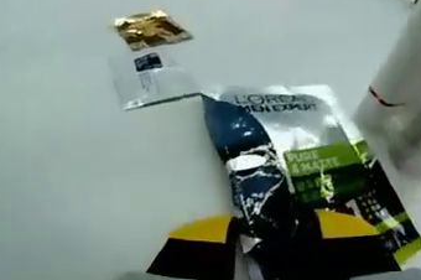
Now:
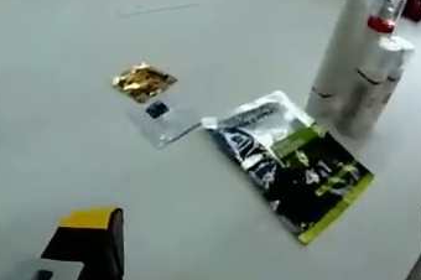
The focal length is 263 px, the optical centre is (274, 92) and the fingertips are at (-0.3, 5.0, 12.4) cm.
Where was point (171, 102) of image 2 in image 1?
[169, 60]
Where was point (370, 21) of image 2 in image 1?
out of view
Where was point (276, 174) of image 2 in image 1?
[275, 196]
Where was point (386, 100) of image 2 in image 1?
out of view
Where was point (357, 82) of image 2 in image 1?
out of view
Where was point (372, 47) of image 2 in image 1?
out of view
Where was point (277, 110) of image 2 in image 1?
[316, 109]
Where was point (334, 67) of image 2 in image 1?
[409, 62]
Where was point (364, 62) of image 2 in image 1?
out of view
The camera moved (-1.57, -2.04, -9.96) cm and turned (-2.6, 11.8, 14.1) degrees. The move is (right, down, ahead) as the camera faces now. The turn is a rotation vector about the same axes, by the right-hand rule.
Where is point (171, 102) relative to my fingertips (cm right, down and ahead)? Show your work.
In image 1: (169, 60)
Lens distortion: small
Without the rotation = (169, 60) rotated by (2.6, -11.8, -14.1) degrees = (92, 80)
Parallax in x = 92 - 171 = -79 px
Pixels from centre = 92 - 274 = -182 px
Depth = (focal length * move right - pixels from centre * move ahead) / parallax = (263 * (-1.57) - (-182) * (-9.96)) / (-79) = (-412.91 - 1812.72) / (-79) = -2225.63 / (-79) = 28.2 cm
Right of the camera: about -11.7 cm
Down from the camera: about 1.1 cm
Offset = (right, down, depth) - fingertips = (-11.7, 1.1, 28.2) - (-0.3, 5.0, 12.4) = (-11.4, -3.9, 15.8) cm
Is that point where the fingertips would close? no
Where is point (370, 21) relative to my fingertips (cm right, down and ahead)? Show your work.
In image 1: out of view, so can't triangulate
Depth: about 28.1 cm
Right of the camera: about 11.1 cm
Down from the camera: about -8.2 cm
Offset = (right, down, depth) - fingertips = (11.1, -8.2, 28.1) - (-0.3, 5.0, 12.4) = (11.4, -13.2, 15.7) cm
Is that point where the fingertips would close? no
